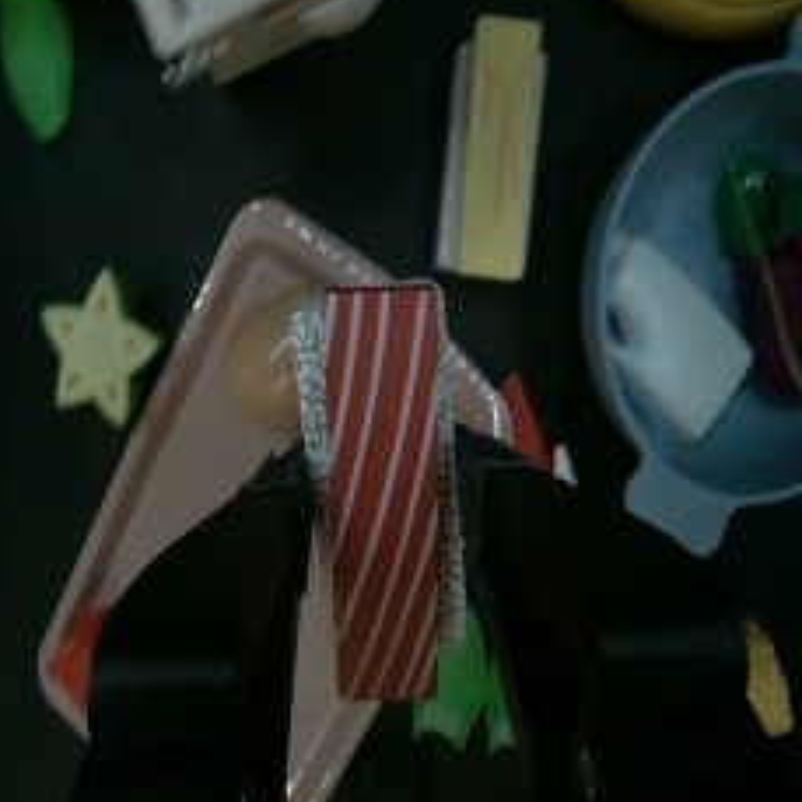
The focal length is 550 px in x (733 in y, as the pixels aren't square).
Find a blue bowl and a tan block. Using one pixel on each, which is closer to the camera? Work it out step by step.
Blue bowl: at (719, 299), depth ~ 24.1 cm
Tan block: at (499, 141), depth ~ 21.9 cm
Depths: 21.9 < 24.1
Closer to the camera: tan block
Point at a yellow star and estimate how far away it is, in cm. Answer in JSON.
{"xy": [99, 344], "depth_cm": 23.9}
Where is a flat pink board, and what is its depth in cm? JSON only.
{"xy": [194, 474], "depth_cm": 26.9}
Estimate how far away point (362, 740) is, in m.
0.275
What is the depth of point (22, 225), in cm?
26.7
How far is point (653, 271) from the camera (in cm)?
22.5
